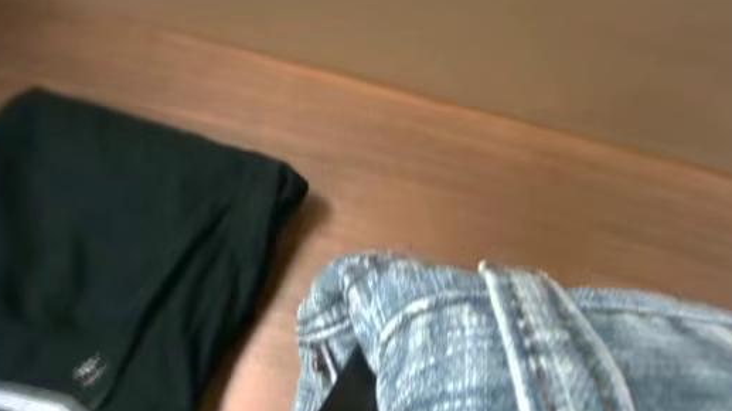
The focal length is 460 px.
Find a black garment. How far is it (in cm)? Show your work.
Location: (123, 216)
Edge pixels: (48, 391), (152, 124)
Size in the image = √((152 − 48)² + (391 − 124)²) = 287 px
True size ≈ 20.9 cm
Depth = focal length × true size / size in the image = 460 × 20.9 / 287 = 33.5 cm
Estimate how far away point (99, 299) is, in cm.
32.1
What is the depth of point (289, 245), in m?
0.392
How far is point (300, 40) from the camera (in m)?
0.459
